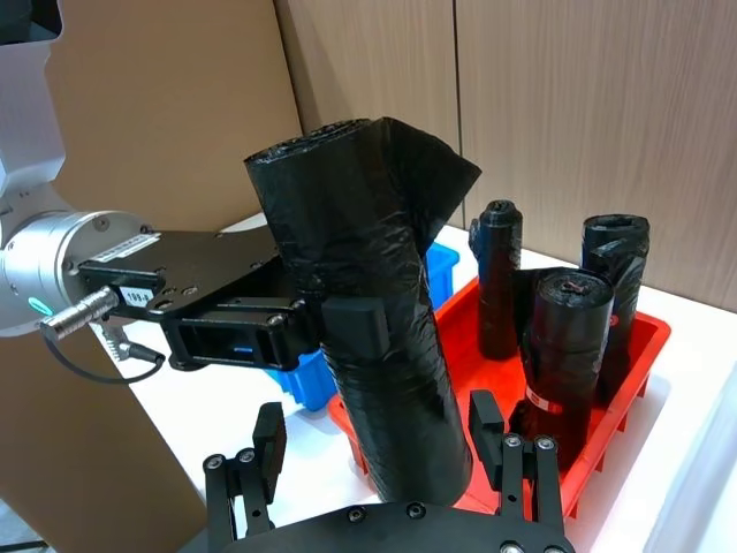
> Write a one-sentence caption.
A robot arm holds up a roll of black plastic near a red tray with more black rolls in it.
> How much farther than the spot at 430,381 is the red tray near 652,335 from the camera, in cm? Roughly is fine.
The depth of the red tray near 652,335 exceeds that of the spot at 430,381 by 21 centimeters.
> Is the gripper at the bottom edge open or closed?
Open, fingers apart
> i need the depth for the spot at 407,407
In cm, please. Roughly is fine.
Along the camera's viewing axis, the spot at 407,407 is 17 centimeters out.
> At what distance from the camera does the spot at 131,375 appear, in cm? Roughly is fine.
The spot at 131,375 is at a depth of 54 centimeters.
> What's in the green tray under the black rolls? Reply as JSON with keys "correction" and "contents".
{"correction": "The tray is red, not green.", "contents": "rolls of black plastic"}
